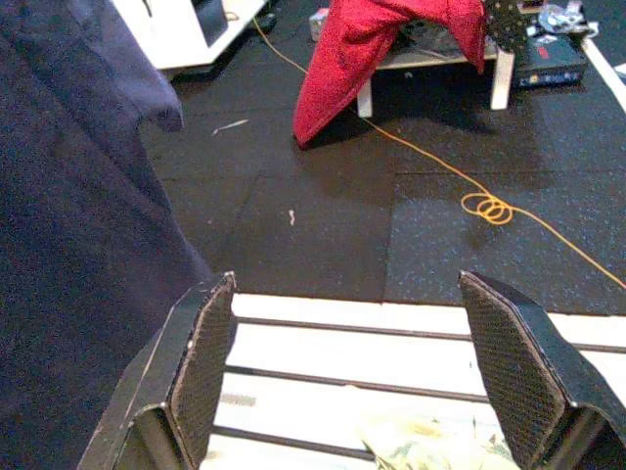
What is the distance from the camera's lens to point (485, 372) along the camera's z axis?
0.10 metres

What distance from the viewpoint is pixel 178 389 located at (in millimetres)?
70

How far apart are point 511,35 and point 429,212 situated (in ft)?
1.42

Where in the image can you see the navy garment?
[78,197]

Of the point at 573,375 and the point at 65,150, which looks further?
the point at 65,150

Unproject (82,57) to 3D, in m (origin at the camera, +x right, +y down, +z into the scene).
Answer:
(-0.154, -0.115, 0.257)

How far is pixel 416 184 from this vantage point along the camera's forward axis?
107.4 centimetres

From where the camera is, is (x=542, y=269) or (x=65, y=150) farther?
(x=542, y=269)

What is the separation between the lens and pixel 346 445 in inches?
28.23

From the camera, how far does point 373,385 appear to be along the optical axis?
0.70 m

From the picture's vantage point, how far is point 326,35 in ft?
3.55

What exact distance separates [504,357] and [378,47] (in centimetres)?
105.9

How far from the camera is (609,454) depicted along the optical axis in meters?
0.07

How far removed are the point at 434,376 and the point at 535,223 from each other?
0.44 metres

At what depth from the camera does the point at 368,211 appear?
1048mm

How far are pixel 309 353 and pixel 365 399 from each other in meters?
0.20

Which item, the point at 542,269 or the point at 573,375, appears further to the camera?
the point at 542,269

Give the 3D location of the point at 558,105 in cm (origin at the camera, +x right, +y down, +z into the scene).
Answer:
(72.6, -37.5, 116.6)
